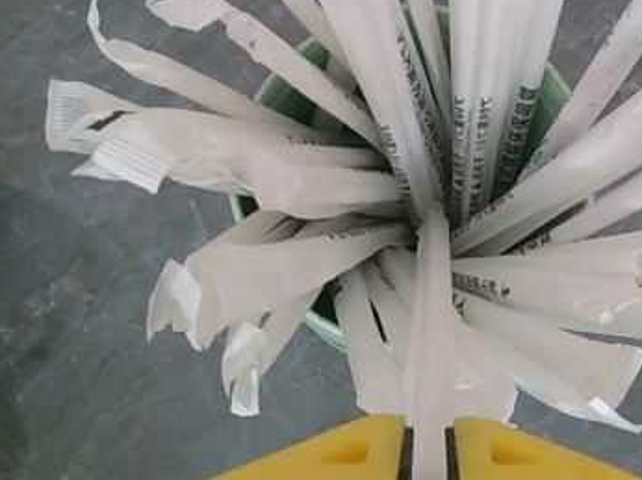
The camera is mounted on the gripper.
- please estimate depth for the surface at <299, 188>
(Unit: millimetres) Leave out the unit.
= 153
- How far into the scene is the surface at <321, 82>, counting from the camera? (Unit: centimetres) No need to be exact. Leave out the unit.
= 17
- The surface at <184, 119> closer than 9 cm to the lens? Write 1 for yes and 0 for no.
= 0
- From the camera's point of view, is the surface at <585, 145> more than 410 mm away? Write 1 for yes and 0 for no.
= 0
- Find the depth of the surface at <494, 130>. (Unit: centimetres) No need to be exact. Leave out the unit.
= 22
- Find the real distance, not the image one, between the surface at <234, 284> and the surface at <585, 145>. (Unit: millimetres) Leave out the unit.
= 98
